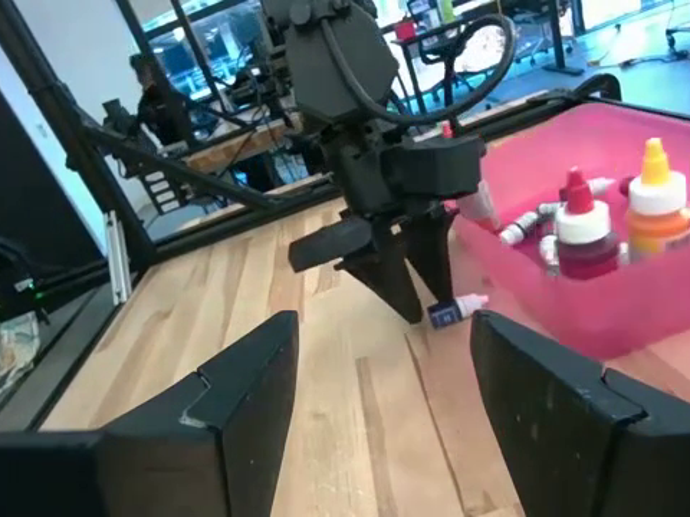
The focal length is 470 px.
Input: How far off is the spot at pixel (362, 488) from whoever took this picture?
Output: 0.9 feet.
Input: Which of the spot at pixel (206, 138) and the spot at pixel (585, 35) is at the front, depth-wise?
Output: The spot at pixel (206, 138).
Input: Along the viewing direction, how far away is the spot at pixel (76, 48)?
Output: 10.7 feet.
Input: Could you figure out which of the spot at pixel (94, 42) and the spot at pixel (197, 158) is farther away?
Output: The spot at pixel (94, 42).
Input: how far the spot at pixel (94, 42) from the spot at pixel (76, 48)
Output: 0.4 feet.
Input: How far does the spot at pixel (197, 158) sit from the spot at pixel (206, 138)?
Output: 0.5 feet.
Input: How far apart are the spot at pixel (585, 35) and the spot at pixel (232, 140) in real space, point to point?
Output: 12.4 feet.
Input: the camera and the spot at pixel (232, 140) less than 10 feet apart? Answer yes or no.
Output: Yes.
